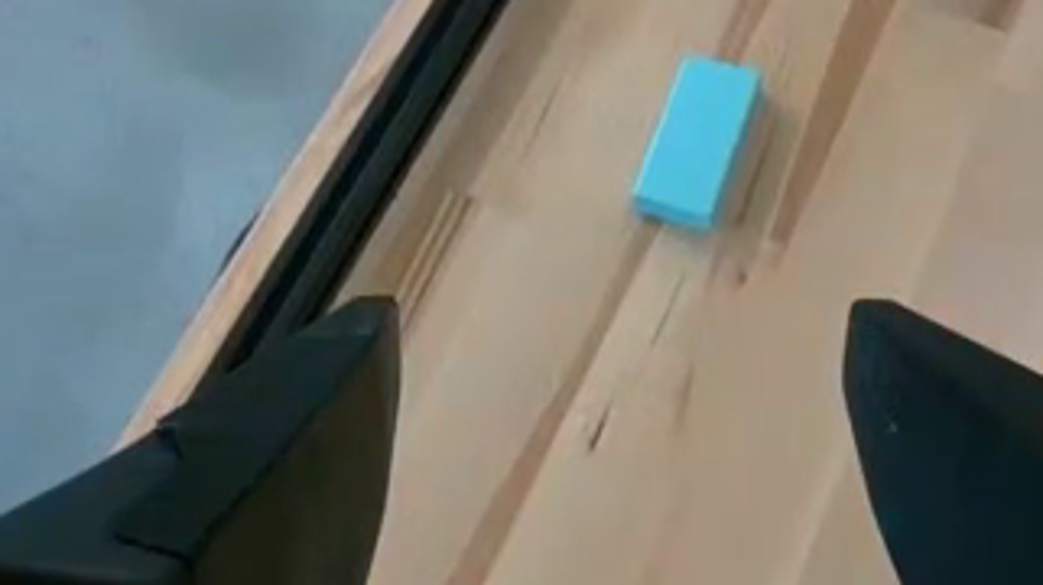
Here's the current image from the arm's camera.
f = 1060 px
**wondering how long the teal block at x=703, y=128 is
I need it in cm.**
close to 6.3 centimeters

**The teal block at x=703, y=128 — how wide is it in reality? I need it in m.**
Roughly 0.030 meters.

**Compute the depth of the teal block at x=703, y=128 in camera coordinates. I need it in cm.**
The teal block at x=703, y=128 sits about 37.8 centimeters away.

